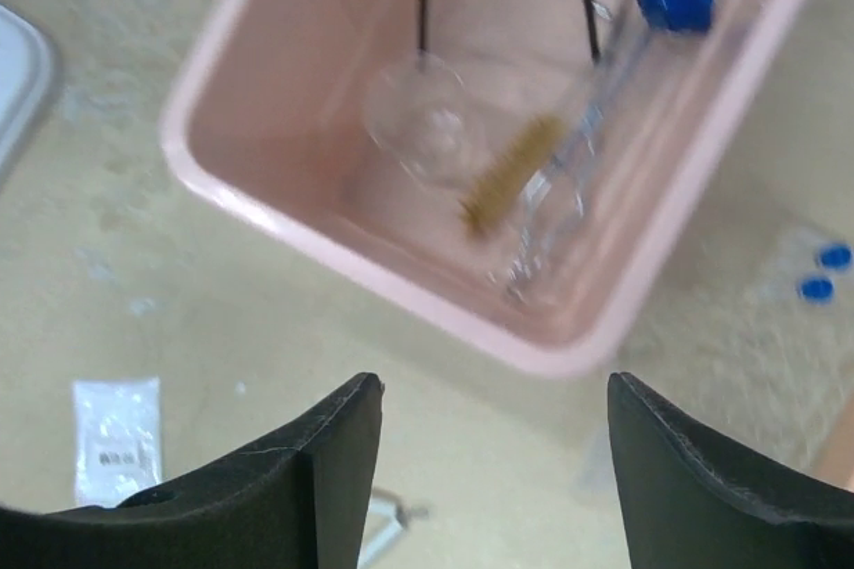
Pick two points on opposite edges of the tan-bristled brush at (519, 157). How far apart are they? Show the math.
Actual span ≈ 8.9 cm
Endpoints: (468, 232), (550, 115)
Span in the image = √((550 − 468)² + (232 − 115)²) = 143 px
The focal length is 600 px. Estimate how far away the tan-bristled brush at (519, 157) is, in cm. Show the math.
Depth = focal length × actual span ÷ span in the image = 600 × 8.9 ÷ 143 = 37.3 cm
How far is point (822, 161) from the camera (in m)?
0.379
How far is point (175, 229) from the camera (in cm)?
39.9
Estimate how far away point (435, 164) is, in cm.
38.5
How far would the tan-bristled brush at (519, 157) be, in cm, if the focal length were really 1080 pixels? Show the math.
Depth = focal length × actual span ÷ span in the image = 1080 × 8.9 ÷ 143 = 67.2 cm
